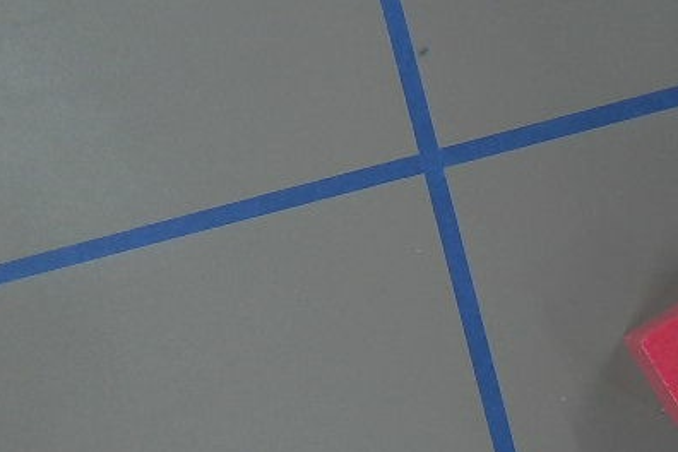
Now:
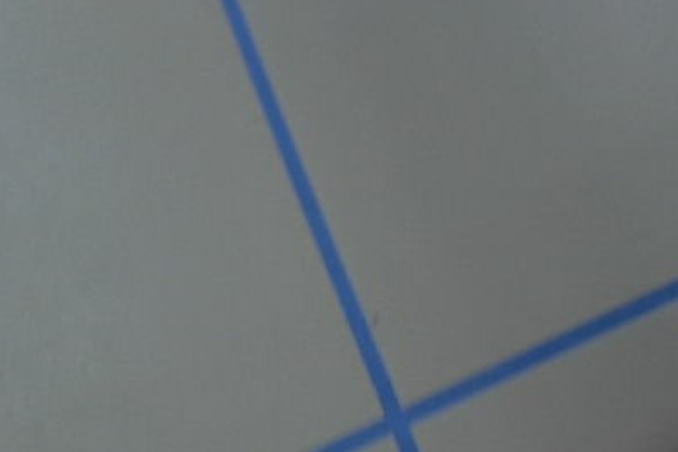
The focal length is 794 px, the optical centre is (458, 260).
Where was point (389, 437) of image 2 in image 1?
[420, 175]
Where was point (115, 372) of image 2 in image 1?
[130, 57]
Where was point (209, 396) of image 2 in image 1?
[231, 100]
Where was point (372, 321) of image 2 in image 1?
[421, 48]
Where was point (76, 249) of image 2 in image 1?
out of view
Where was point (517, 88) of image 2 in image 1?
out of view
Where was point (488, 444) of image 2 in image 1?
[526, 199]
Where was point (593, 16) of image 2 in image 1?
out of view
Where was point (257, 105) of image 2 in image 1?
out of view
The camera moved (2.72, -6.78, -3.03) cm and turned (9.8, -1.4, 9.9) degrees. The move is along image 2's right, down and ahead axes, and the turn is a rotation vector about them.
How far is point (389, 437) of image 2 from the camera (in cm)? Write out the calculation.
Same point in image 1: (420, 175)
Lens distortion: small
With the camera's turn undone = (420, 175) rotated by (-9.8, 1.4, -9.9) degrees = (437, 317)
Shift in y = 317 - 437 = -120 px
Pixels from centre = 317 - 260 = 57 px
Depth = (focal length × move down - pixels from centre × move ahead) / shift = (794 × (-6.78) - 57 × (-3.03)) / (-120) = (-5383.32 - (-172.71)) / (-120) = -5210.61 / (-120) = 43.4 cm
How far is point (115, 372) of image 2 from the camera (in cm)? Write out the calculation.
Same point in image 1: (130, 57)
Lens distortion: small
With the camera's turn undone = (130, 57) rotated by (-9.8, 1.4, -9.9) degrees = (142, 253)
Shift in y = 253 - 372 = -119 px
Pixels from centre = 253 - 260 = -7 px
Depth = (focal length × move down - pixels from centre × move ahead) / shift = (794 × (-6.78) - (-7) × (-3.03)) / (-119) = (-5383.32 - 21.21) / (-119) = -5404.53 / (-119) = 45.4 cm
